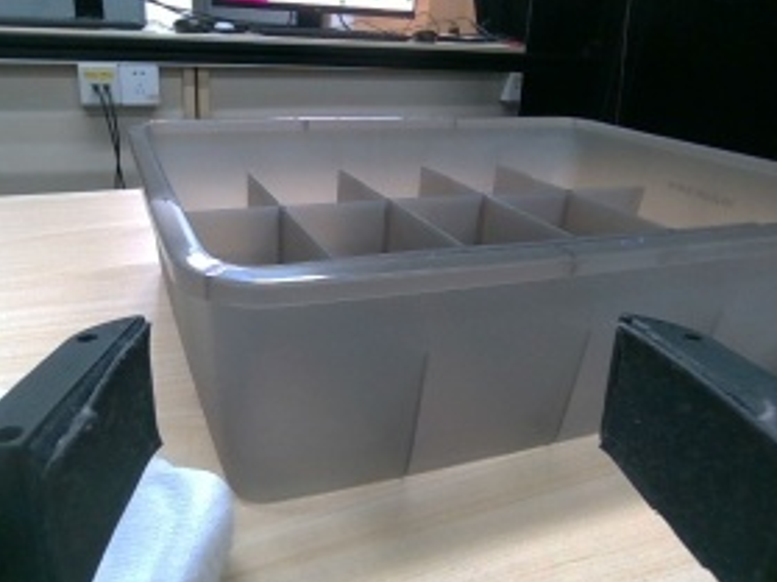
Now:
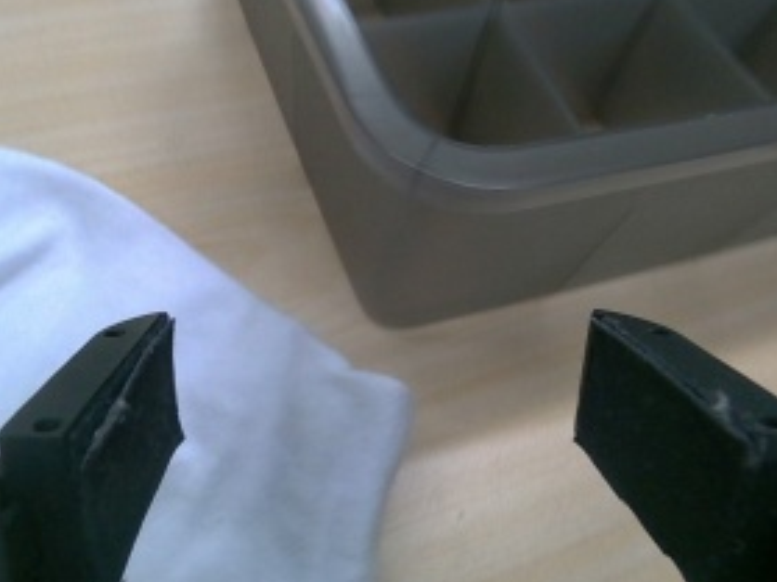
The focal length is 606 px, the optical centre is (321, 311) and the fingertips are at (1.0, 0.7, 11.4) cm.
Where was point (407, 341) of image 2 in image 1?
[273, 512]
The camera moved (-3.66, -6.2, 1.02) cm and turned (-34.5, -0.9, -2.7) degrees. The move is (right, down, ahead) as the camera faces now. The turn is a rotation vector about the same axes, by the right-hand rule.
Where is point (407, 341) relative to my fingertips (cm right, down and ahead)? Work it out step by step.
In image 1: (273, 512)
Lens distortion: small
With the camera's turn undone = (273, 512) rotated by (34.5, 0.9, 2.7) degrees = (283, 133)
Disparity in y = 133 - 341 = -208 px
Pixels from centre = 133 - 311 = -178 px
Depth = (focal length * move down - pixels from centre * move ahead) / disparity = (606 * (-6.2) - (-178) * 1.02) / (-208) = (-3757.2 - (-181.56)) / (-208) = -3575.64 / (-208) = 17.2 cm
Right of the camera = (x - centre x) * depth / focal length = (407 - 321) * 17.2 / 606 = 2.4 cm
Down from the camera = (y - centre y) * depth / focal length = (341 - 311) * 17.2 / 606 = 0.9 cm
From the fingertips = (right, down, depth) - fingertips = (2.4, 0.9, 17.2) - (1.0, 0.7, 11.4) = (1.4, 0.2, 5.8) cm
Is that point where the fingertips would close? no
